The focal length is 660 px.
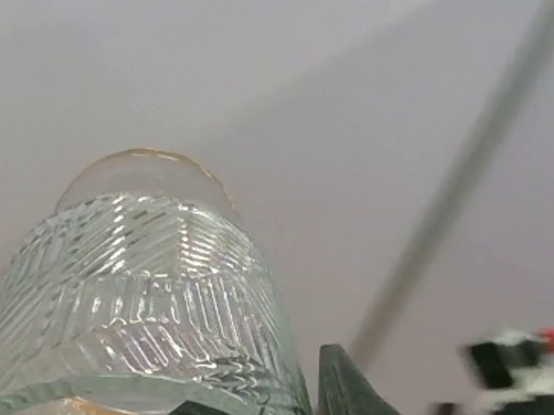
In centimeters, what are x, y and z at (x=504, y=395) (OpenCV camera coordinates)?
(16.7, 13.8, 46.8)

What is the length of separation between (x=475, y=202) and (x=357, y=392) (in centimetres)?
97.0

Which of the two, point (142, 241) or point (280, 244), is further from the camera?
point (280, 244)

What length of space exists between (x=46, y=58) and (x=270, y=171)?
0.32 m

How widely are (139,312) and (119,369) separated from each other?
1.1cm

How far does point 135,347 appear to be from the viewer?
0.319 feet

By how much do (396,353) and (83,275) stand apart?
104.4 cm

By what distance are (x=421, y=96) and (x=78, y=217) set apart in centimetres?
86.5

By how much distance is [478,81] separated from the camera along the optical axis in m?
0.99

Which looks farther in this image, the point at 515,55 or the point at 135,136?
the point at 515,55

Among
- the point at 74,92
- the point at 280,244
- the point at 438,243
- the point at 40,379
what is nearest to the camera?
the point at 40,379

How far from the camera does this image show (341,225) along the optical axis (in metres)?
1.00

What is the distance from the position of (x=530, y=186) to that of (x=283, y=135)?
382 millimetres

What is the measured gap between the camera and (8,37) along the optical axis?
2.071 ft

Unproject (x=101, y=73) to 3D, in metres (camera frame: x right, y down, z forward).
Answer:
(-0.179, -0.135, 0.694)

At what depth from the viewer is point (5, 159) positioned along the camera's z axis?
68.6 cm

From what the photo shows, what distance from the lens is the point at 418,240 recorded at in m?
1.10

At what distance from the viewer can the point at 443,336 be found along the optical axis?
1036mm

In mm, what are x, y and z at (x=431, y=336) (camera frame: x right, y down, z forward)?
(251, 211, 1053)

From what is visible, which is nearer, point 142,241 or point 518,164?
point 142,241

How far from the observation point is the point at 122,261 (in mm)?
116

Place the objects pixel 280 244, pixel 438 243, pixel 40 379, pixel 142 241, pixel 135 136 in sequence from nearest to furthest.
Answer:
pixel 40 379
pixel 142 241
pixel 135 136
pixel 280 244
pixel 438 243

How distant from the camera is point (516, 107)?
99.4cm
